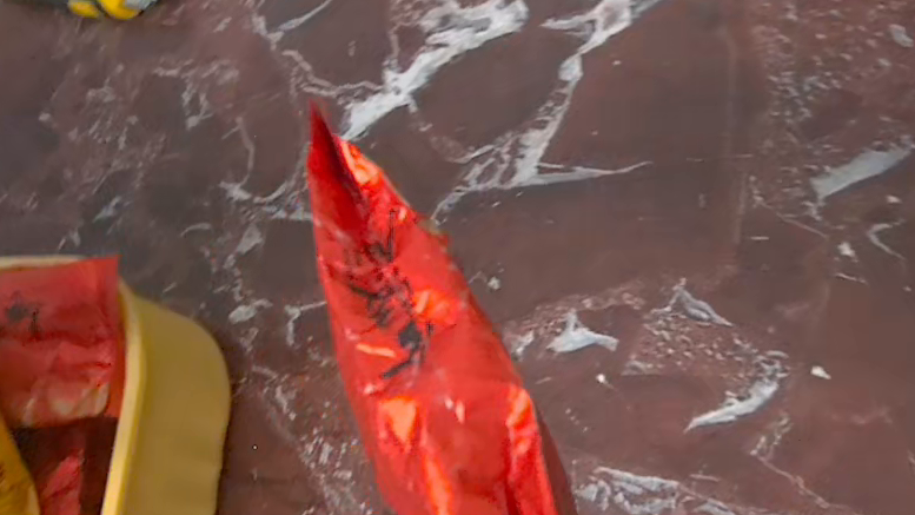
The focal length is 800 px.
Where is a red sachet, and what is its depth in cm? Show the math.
Position in the image: (445, 411)
Edge pixels: (355, 414), (505, 350)
Size in pixels = √((505 − 355)² + (414 − 350)²) = 163 px
Actual size ≈ 2.4 cm
Depth = focal length × actual size / size in pixels = 800 × 2.4 / 163 = 11.8 cm
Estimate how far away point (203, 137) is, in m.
0.390
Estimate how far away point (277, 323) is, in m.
0.344
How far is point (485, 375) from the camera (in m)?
0.110
